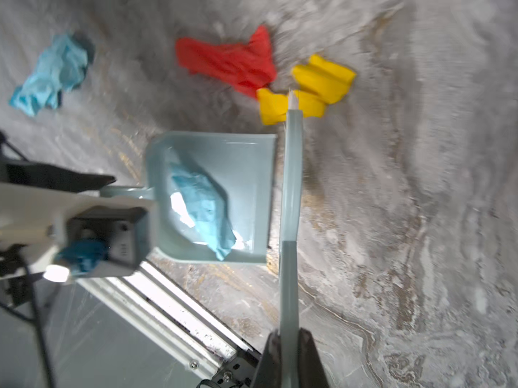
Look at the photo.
distance the red scrap @ x=237, y=63 and the light blue scrap @ x=62, y=61
[cm] Tell me briefly.
Approximately 16.7 centimetres.

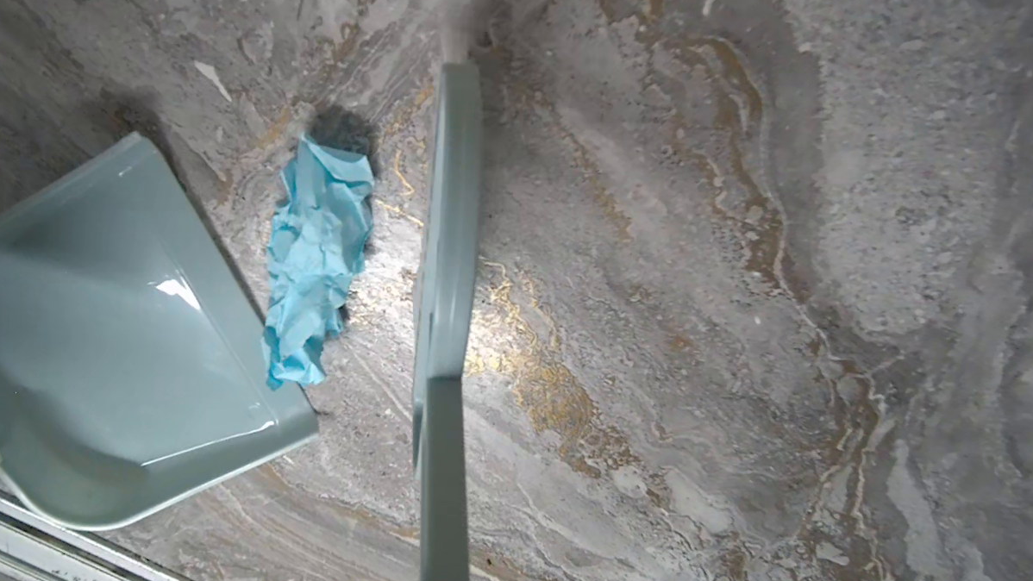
distance the dustpan @ x=87, y=316 and the light blue paper scrap @ x=322, y=219
[cm] Tell me briefly.
Approximately 11.6 centimetres.

